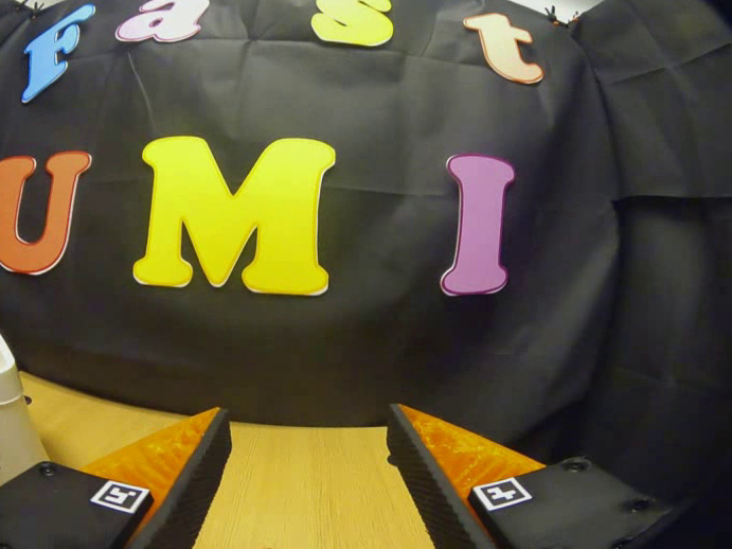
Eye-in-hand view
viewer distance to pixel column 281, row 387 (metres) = 0.610
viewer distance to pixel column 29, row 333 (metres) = 0.443
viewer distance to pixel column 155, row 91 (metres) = 0.476
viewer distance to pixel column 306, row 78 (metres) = 0.547
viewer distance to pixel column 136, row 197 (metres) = 0.491
